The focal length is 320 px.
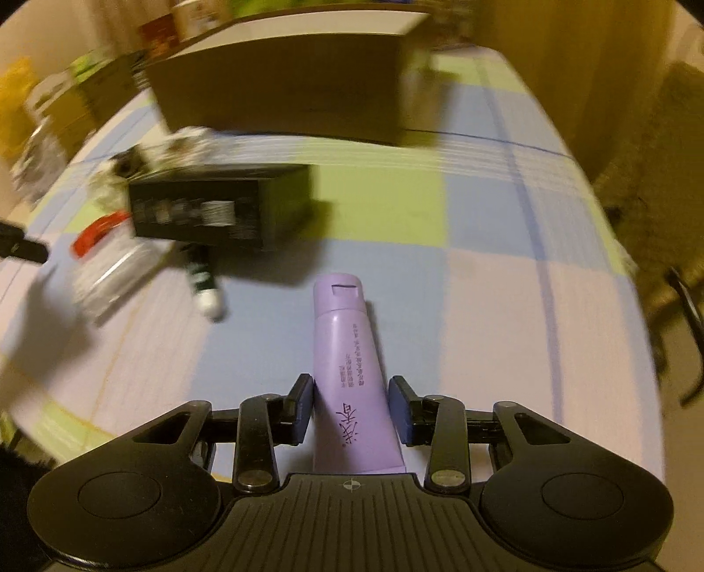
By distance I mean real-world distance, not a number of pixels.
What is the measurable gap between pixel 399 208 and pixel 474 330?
0.115 meters

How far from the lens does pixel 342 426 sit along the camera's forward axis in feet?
0.389

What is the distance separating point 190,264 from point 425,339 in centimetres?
17.0

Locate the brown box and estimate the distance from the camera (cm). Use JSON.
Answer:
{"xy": [286, 84], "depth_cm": 26.8}

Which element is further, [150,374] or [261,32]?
[261,32]

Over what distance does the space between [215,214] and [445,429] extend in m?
0.175

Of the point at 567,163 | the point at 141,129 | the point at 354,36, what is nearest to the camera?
the point at 354,36

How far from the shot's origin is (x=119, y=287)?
213 mm

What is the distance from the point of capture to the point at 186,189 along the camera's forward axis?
7.15 inches

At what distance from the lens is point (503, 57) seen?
0.522 meters

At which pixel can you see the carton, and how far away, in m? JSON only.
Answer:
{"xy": [220, 207], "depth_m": 0.183}

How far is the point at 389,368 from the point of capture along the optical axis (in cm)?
18.3

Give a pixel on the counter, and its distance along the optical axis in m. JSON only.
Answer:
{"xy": [484, 247], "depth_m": 0.224}

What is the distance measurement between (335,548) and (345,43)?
315mm

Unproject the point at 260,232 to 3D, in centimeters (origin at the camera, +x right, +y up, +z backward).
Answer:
(-5.3, 4.3, -18.6)

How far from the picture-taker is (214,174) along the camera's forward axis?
0.187 meters

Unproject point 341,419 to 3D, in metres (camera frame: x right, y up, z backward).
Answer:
(-0.004, -0.043, -0.120)

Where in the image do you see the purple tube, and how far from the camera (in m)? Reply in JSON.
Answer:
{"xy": [350, 374], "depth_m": 0.132}

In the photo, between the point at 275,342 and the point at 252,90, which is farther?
the point at 252,90

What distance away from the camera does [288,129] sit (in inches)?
12.60

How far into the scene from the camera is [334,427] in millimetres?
119
